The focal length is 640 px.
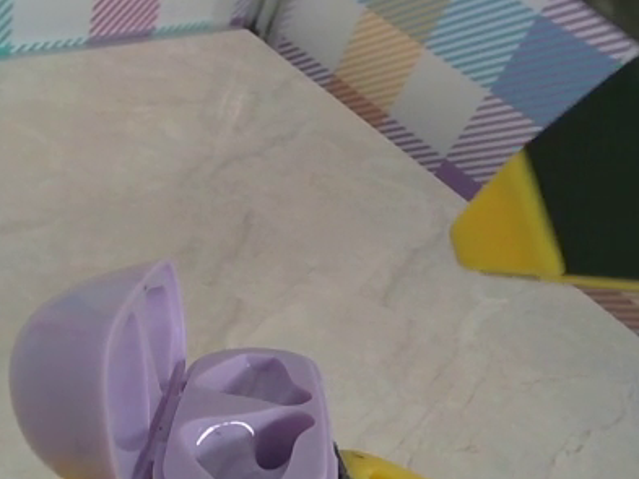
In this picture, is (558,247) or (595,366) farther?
(595,366)

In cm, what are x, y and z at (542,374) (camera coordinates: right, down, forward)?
(16.9, 10.3, 50.7)

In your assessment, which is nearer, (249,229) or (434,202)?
(249,229)

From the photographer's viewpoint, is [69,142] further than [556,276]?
Yes

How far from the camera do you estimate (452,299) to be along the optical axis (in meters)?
0.533

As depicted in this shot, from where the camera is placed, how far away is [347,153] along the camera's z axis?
638 mm

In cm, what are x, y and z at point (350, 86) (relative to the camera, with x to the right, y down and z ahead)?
(3.6, -18.6, 79.3)

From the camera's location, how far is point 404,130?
0.769m

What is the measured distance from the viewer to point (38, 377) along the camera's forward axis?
6.4 cm

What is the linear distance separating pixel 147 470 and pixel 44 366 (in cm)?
1.8

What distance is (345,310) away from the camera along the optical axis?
0.470m

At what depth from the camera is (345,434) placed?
0.388 meters

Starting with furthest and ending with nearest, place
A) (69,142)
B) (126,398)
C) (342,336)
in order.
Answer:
(69,142) > (342,336) > (126,398)

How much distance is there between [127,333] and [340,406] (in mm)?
345

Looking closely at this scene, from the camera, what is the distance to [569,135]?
0.567 feet

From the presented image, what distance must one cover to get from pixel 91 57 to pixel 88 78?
0.038 m

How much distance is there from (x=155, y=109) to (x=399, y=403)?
1.082 ft

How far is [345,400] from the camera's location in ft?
1.339

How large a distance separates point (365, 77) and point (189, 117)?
277 millimetres

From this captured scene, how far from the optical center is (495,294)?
0.561 meters

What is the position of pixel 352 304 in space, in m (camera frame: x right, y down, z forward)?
(0.023, 0.048, 0.478)

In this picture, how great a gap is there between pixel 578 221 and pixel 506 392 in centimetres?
33.3

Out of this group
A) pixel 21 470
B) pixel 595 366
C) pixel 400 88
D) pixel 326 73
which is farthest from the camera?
pixel 326 73
